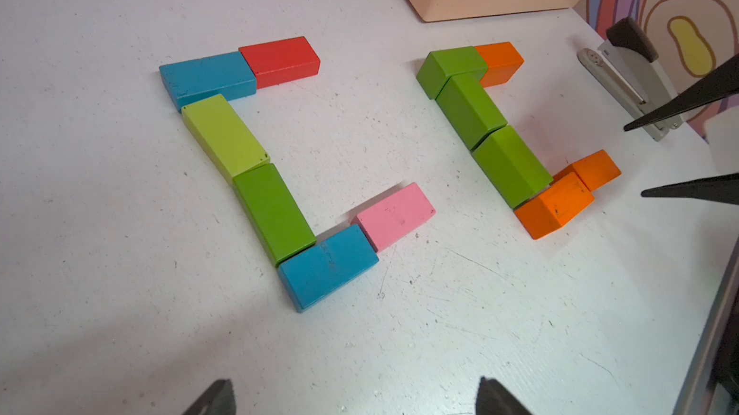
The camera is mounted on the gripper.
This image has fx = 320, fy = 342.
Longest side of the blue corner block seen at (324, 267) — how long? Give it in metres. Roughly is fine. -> 0.06m
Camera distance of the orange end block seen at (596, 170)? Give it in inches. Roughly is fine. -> 12in
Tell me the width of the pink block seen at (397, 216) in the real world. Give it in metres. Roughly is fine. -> 0.03m
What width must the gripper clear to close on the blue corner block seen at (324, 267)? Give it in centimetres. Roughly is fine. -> 3cm
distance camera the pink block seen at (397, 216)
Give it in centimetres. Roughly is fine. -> 23cm
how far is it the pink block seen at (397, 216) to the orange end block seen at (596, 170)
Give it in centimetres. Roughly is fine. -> 22cm
